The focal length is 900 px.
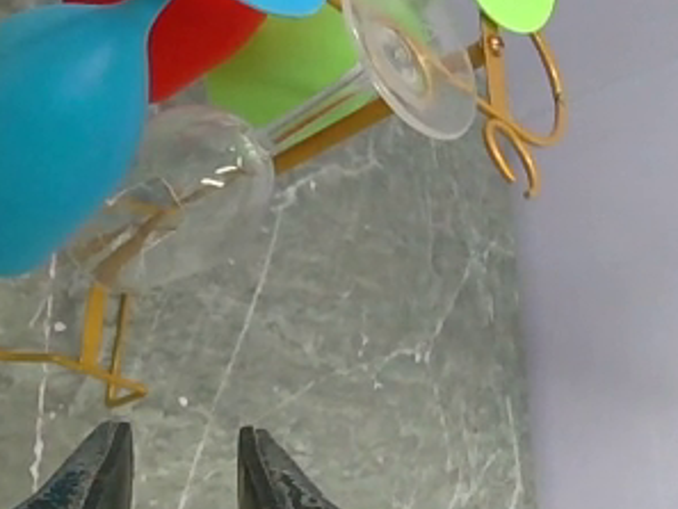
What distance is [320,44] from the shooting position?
1.487ft

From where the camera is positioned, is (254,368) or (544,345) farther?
(544,345)

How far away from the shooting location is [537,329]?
107.8cm

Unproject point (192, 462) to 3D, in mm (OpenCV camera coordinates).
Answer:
(-105, 150, 628)

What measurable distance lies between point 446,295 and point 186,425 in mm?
388

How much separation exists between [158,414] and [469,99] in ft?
1.219

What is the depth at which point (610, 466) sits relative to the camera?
0.969 m

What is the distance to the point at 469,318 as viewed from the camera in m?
0.963

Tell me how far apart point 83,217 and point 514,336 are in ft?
2.483

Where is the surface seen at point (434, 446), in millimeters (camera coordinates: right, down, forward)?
(89, 182, 854)

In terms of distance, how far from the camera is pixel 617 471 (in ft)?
3.156

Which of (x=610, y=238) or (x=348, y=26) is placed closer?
(x=348, y=26)

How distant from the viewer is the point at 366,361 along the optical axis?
81.2cm

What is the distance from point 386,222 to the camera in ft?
2.950

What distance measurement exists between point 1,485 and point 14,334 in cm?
9.7

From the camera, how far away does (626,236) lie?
41.12 inches

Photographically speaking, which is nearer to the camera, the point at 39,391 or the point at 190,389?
the point at 39,391
